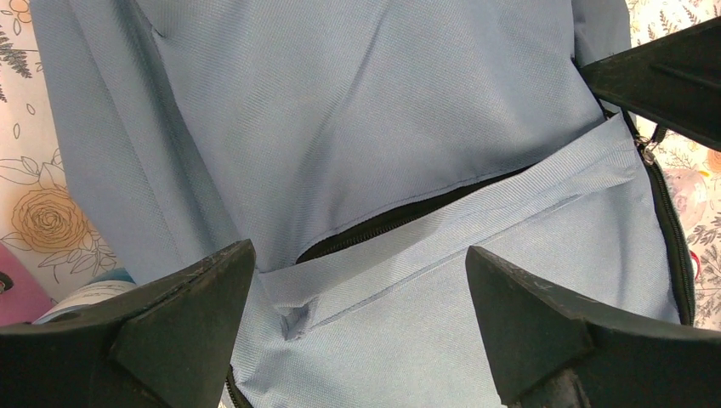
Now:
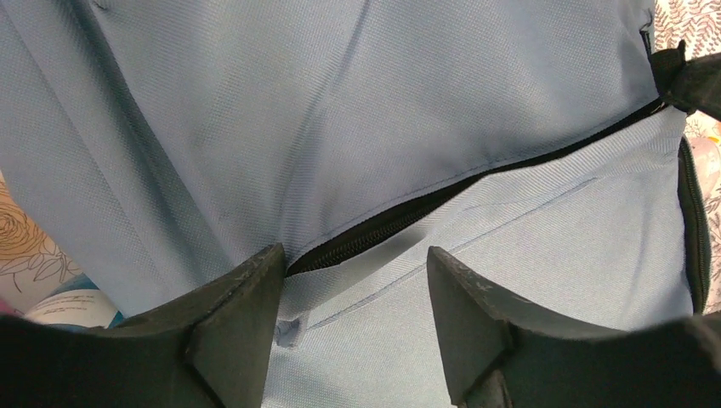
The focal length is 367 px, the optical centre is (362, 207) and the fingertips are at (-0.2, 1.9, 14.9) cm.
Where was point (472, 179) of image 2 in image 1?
[463, 191]
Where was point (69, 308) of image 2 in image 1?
[103, 293]
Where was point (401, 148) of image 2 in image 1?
[401, 160]
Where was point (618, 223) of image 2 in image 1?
[600, 240]
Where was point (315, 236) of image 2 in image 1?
[323, 230]
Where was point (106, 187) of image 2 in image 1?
[146, 183]
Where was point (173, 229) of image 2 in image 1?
[199, 220]
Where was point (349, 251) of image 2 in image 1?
[355, 244]
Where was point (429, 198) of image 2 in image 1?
[425, 204]
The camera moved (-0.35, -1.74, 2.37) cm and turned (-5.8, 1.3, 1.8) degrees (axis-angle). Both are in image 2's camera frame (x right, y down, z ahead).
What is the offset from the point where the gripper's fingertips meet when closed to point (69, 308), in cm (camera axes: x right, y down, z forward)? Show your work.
Match in image 1: (103, 293)
Lens distortion: small
Without the rotation = (103, 293) rotated by (5.8, -1.3, -1.8) degrees = (98, 264)
Disparity in y = 264 - 308 = -44 px
Pixels from centre = 264 - 207 = 57 px
Depth = (focal length * move down - pixels from centre * move ahead) / disparity = (367 * (-1.74) - 57 * 2.37) / (-44) = (-638.58 - 135.09) / (-44) = -773.67 / (-44) = 17.6 cm
Right of the camera: about -14.3 cm
Down from the camera: about 4.9 cm
From the fingertips = (right, down, depth) - fingertips = (-14.3, 4.9, 17.6) - (-0.2, 1.9, 14.9) = (-14.1, 3.0, 2.7) cm
If I closed now, would that point be between the fingertips? no
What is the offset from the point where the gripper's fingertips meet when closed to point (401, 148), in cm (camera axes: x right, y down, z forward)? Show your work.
Match in image 1: (401, 160)
Lens distortion: small
Without the rotation = (401, 160) rotated by (5.8, -1.3, -1.8) degrees = (391, 121)
Disparity in y = 121 - 148 = -27 px
Pixels from centre = 121 - 207 = -86 px
Depth = (focal length * move down - pixels from centre * move ahead) / disparity = (367 * (-1.74) - (-86) * 2.37) / (-27) = (-638.58 - (-203.82)) / (-27) = -434.76 / (-27) = 16.1 cm
Right of the camera = (x - centre x) * depth / focal length = (401 - 362) * 16.1 / 367 = 1.7 cm
Down from the camera = (y - centre y) * depth / focal length = (148 - 207) * 16.1 / 367 = -2.6 cm
From the fingertips = (right, down, depth) - fingertips = (1.7, -2.6, 16.1) - (-0.2, 1.9, 14.9) = (1.9, -4.5, 1.2) cm
If I closed now, would that point be between the fingertips? no
